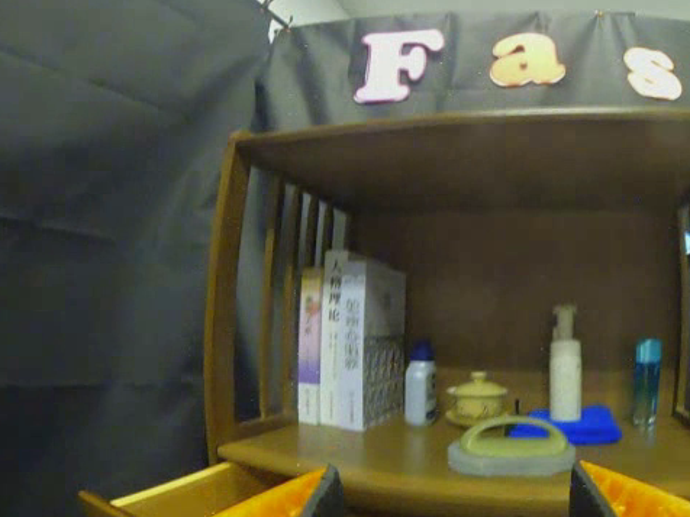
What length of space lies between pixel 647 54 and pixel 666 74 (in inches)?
3.85

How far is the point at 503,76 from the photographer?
3.927ft

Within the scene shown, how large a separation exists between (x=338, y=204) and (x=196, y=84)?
0.83 meters

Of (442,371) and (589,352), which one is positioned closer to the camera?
(589,352)

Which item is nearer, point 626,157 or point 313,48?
point 626,157

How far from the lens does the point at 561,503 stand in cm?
31.4

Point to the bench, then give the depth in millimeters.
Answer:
(393, 469), 428 millimeters

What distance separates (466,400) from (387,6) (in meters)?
2.93

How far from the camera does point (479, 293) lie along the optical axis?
2.337 ft

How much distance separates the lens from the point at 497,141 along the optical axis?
43.9 centimetres

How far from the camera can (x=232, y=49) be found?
1.42 meters

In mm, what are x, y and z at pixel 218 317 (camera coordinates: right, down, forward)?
(-132, 68, 474)

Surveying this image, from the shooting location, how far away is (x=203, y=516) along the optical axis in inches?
15.54

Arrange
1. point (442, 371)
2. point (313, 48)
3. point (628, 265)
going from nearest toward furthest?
point (628, 265), point (442, 371), point (313, 48)

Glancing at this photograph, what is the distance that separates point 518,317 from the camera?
679 millimetres

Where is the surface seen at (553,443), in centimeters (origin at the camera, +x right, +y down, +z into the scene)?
(19.5, 21.0, 39.8)

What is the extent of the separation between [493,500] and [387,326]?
35.3cm

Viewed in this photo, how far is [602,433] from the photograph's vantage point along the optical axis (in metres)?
0.46
